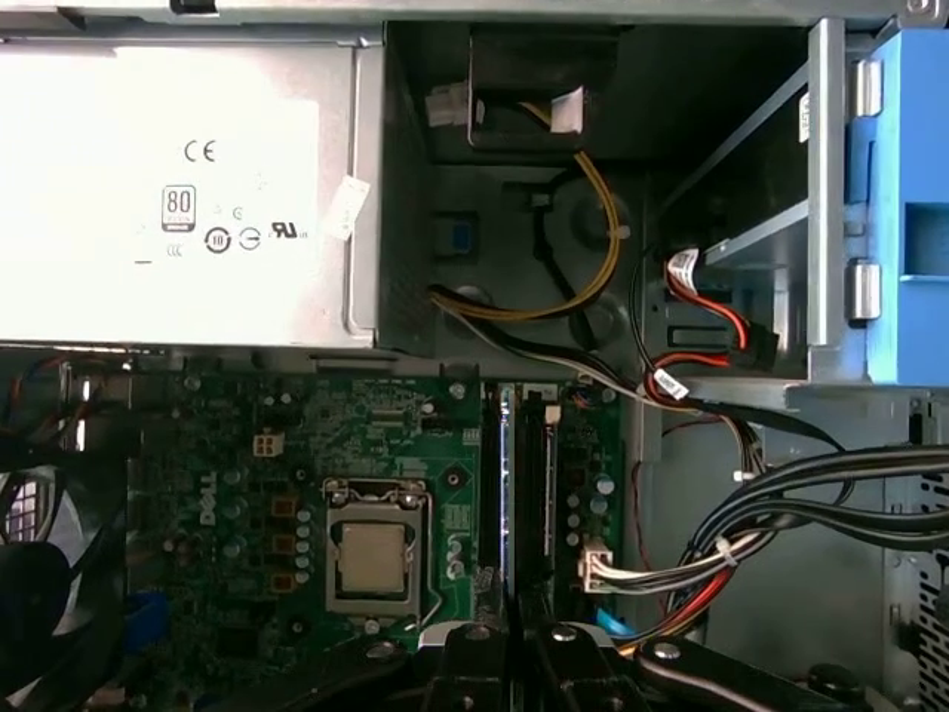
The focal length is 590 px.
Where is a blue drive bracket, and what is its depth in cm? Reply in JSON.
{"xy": [897, 152], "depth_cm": 13.1}
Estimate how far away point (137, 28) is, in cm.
14.7
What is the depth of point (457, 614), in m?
0.28
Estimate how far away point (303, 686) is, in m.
0.09
